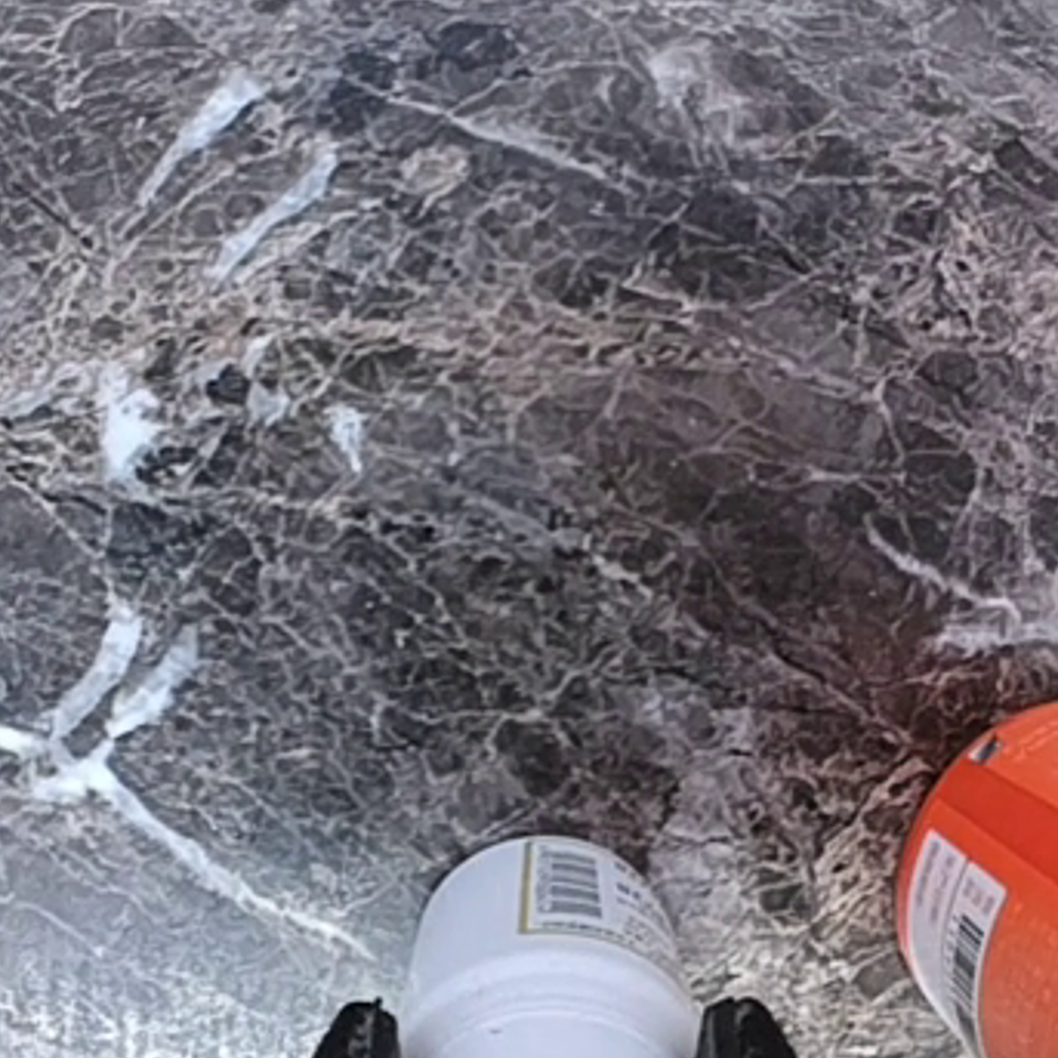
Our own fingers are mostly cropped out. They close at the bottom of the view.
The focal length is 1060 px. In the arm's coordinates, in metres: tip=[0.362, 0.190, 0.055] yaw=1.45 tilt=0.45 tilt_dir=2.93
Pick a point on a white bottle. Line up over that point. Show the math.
White bottle: pixel (553, 1022)
Going straight down, the gripper lands at: (552, 1050)
Error right in the image ~ 0.000 m
Error up in the image ~ 0.007 m
Image right, in the arm's axes = (cos(yaw), sin(yaw)) = (cos(1.45), sin(1.45)) = (0.121, 0.993)
Image up, in the arm's axes = (-sin(yaw), cos(yaw)) = (-0.993, 0.121)
Move = error right * image right + error up * image up = 0.000 * (0.121, 0.993) + 0.007 * (-0.993, 0.121) = (-0.007, 0.001) m
Goal = tip + move = (0.362, 0.190) + (-0.007, 0.001) = (0.355, 0.191) m
Distance to move = sqrt((-0.007)**2 + 0.001**2) = 0.007 m
Already lined up (within 0.02 m)? 0.007 < 0.02, so yes
